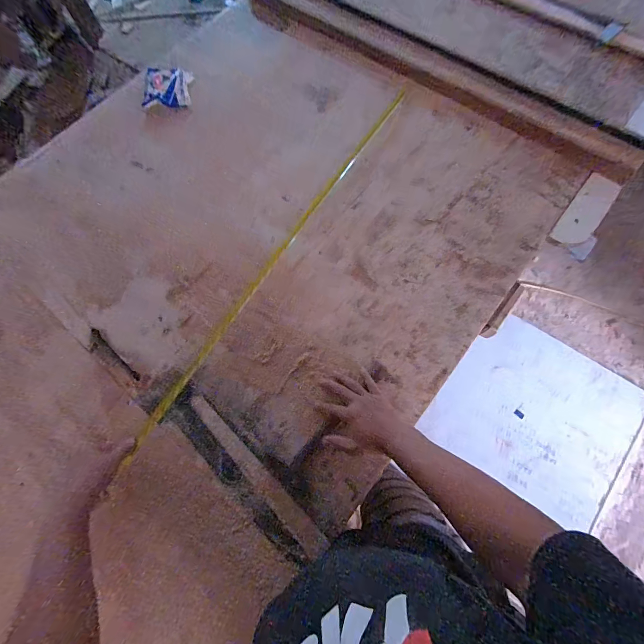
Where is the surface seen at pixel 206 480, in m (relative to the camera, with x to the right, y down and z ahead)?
(-0.213, 0.292, 0.578)

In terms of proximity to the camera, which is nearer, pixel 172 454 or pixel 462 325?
pixel 172 454

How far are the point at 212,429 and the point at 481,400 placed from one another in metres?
1.140

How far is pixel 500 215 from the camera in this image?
29.81 inches

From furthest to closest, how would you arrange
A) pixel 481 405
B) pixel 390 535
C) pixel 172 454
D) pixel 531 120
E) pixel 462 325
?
pixel 481 405, pixel 531 120, pixel 462 325, pixel 172 454, pixel 390 535

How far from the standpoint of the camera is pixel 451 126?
81.2cm

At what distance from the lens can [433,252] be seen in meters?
0.716

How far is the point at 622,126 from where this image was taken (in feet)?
2.631

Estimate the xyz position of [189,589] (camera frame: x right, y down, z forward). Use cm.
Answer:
(-21.2, 42.8, 50.2)

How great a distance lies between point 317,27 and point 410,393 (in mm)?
1056

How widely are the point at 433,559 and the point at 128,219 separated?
0.941 meters

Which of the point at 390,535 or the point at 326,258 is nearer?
the point at 390,535

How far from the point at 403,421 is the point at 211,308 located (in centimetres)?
46.3

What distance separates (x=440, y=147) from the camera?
0.793 metres

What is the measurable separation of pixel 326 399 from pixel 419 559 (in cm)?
28.8

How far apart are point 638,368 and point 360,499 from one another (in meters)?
1.602

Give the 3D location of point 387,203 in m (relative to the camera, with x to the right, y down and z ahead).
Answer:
(0.158, -0.289, 0.763)

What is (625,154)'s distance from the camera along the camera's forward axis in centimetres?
75.8

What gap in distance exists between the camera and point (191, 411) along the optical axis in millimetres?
616

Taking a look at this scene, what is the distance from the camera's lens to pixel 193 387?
0.626m

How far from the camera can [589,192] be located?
74.5 cm

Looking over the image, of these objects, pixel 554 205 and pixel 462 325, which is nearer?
pixel 462 325

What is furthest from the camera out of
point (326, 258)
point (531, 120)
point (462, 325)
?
point (531, 120)
